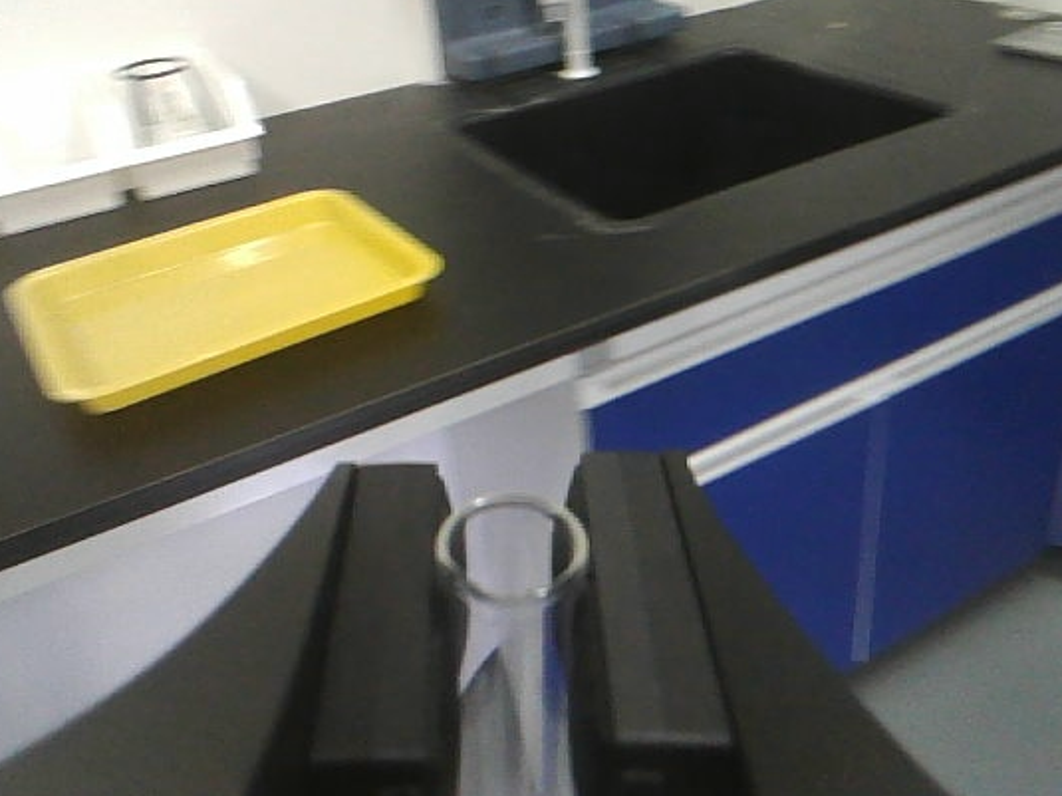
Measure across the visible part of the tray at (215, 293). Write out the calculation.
Physical size ≈ 33.2 cm
Edge pixels: (29, 356), (402, 231)
Apparent size = √((402 - 29)² + (356 - 231)²) = 393 px
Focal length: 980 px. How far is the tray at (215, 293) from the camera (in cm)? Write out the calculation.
Depth = focal length · physical size / apparent size = 980 · 33.2 / 393 = 82.8 cm
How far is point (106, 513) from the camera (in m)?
0.666
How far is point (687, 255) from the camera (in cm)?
91.5
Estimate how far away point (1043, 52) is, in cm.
131.6
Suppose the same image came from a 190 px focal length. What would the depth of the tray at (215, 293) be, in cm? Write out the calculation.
Depth = focal length · physical size / apparent size = 190 · 33.2 / 393 = 16.1 cm
